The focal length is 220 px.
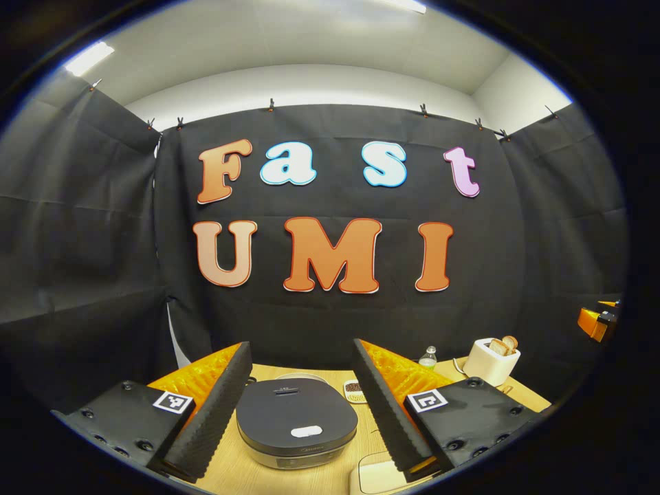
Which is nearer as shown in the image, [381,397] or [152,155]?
[381,397]

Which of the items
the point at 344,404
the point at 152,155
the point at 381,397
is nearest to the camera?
the point at 381,397

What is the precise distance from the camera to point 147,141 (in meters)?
0.737

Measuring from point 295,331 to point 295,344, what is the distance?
7.2 cm

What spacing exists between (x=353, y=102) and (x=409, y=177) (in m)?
0.539

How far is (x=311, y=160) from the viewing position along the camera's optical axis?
2.766 feet

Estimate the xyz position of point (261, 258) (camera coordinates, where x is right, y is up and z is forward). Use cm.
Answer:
(-27.1, -4.8, 84.0)

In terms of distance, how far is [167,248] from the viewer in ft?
2.819

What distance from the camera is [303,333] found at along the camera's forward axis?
0.834 meters

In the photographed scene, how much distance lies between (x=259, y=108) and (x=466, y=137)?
1.068 metres

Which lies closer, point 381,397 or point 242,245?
point 381,397

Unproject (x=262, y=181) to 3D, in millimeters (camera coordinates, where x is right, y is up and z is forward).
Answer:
(-274, 313, 844)

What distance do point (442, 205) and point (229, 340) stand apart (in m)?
1.168

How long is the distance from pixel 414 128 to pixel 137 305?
1.565 meters

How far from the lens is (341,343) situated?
82.7 centimetres

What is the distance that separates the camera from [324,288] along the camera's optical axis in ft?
2.709

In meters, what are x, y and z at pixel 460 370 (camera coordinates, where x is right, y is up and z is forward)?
(0.561, -0.557, 0.648)

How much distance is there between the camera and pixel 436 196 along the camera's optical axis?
83.3 centimetres

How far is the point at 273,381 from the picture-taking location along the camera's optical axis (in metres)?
0.425

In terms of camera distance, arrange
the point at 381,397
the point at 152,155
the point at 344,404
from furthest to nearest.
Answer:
1. the point at 152,155
2. the point at 344,404
3. the point at 381,397

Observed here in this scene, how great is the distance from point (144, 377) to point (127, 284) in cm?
52.8

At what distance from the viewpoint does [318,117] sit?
85.1 centimetres
